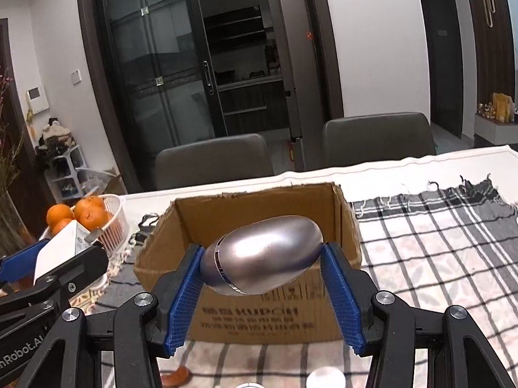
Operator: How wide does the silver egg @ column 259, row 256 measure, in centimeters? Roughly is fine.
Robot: 3 cm
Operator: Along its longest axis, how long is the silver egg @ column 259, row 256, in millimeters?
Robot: 50 mm
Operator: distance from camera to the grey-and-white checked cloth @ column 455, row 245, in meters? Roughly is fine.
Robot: 0.35 m
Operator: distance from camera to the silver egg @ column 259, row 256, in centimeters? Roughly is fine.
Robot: 9 cm
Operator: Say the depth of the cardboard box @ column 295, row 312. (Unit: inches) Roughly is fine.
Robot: 9 in
